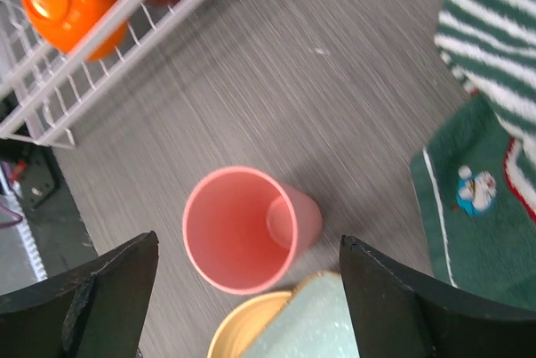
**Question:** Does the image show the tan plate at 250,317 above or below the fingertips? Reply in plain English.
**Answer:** The tan plate at 250,317 appears below the fingertips in the image.

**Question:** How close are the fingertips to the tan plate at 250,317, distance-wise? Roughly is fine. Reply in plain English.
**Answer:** The gap between the jaw tips and the tan plate at 250,317 is about 23 cm.

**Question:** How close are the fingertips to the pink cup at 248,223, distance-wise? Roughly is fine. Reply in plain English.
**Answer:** The gap between the jaw tips and the pink cup at 248,223 is about 18 cm.

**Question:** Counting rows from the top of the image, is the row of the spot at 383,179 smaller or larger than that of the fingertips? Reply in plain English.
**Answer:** The row number is smaller for the spot at 383,179.

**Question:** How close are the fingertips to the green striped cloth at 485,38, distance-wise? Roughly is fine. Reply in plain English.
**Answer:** The gap between the jaw tips and the green striped cloth at 485,38 is about 24 cm.

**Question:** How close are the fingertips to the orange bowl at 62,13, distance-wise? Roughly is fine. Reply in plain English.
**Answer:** The gap between the jaw tips and the orange bowl at 62,13 is about 34 cm.

